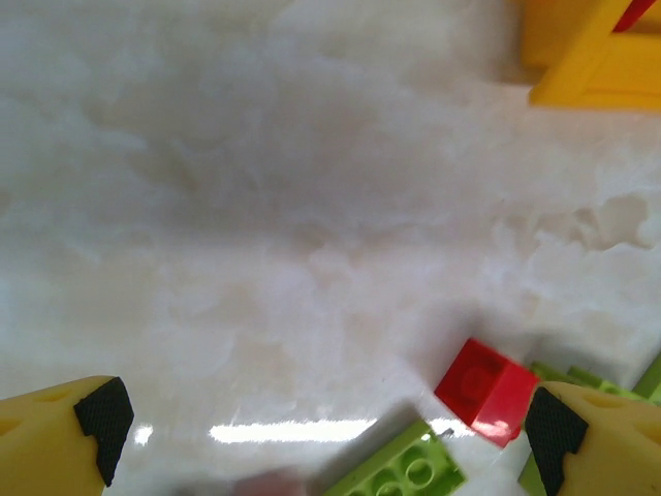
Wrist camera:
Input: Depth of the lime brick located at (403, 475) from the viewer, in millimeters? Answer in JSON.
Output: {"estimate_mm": 175}
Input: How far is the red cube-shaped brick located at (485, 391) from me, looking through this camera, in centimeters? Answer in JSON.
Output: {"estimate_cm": 15.8}
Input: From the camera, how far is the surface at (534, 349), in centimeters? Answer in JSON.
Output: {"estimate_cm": 19.2}
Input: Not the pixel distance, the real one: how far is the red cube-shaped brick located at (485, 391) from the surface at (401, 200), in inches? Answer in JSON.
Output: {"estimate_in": 3.3}
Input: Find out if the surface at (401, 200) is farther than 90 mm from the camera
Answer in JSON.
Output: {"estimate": true}
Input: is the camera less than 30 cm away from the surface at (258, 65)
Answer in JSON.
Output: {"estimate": true}
